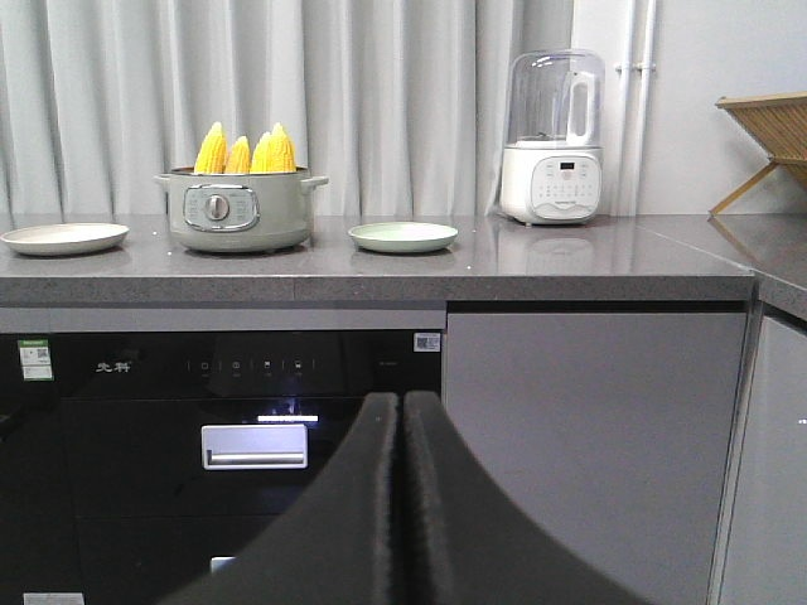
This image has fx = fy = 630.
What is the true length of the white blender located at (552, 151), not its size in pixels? It measures roughly 36 cm.
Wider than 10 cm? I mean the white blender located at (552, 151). Yes.
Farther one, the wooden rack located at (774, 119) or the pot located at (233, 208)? Probably the wooden rack.
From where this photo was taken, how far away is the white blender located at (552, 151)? Somewhere near 130 cm.
